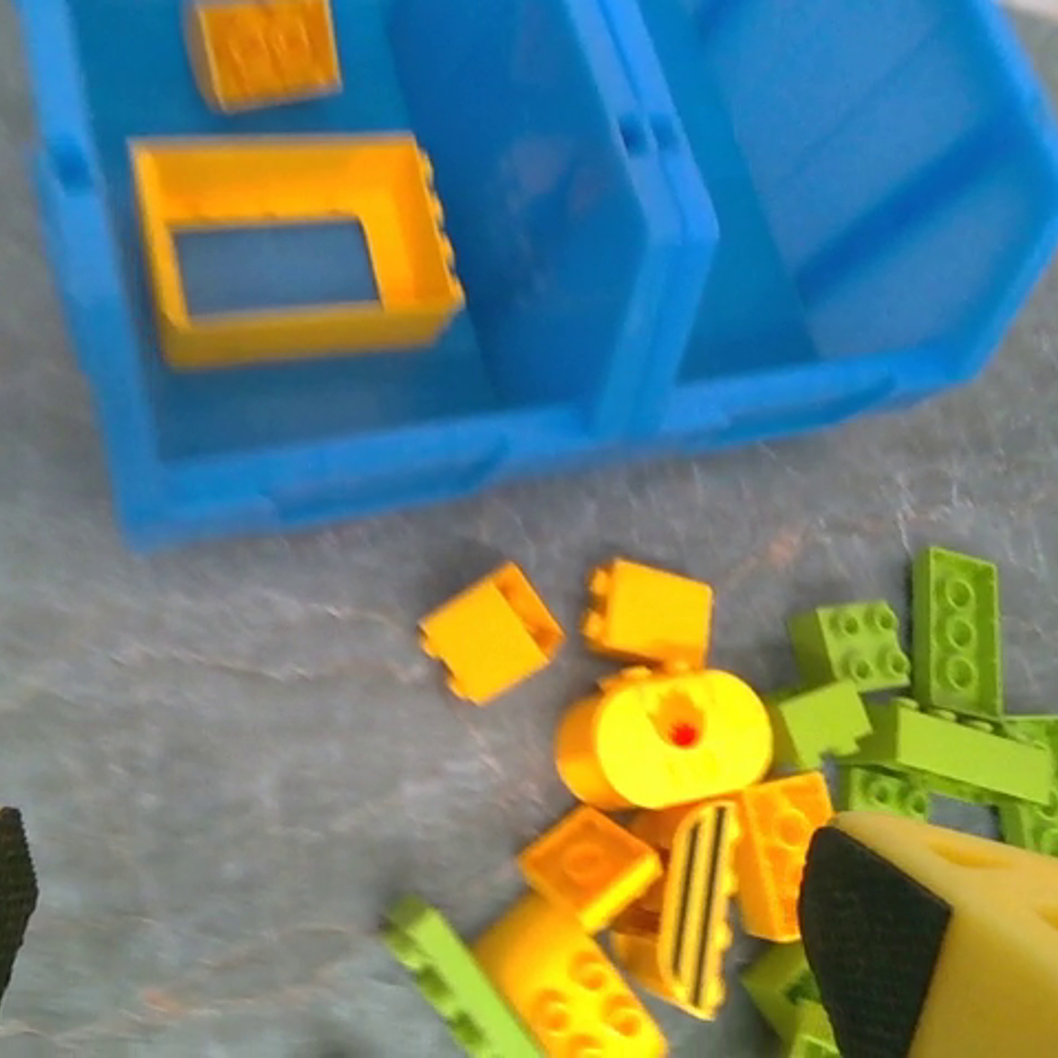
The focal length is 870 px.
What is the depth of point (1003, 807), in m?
0.326
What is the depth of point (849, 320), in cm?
35.3
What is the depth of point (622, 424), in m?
0.266
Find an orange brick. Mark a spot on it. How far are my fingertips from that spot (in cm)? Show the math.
Where the fingertips would meet: pixel (416, 852), depth ≈ 9.4 cm
Orange brick: pixel (263, 49), depth ≈ 30.9 cm
Forward = object depth - fingertip depth = 30.9 - 9.4 = 21.5 cm
Right of the fingertips ≈ -5.2 cm
Down from the fingertips ≈ -20.7 cm
Distance = sqrt(forward^2 + right^2 + down^2) = sqrt(21.5^2 + (-5.2)^2 + (-20.7)^2) = 30.3 cm
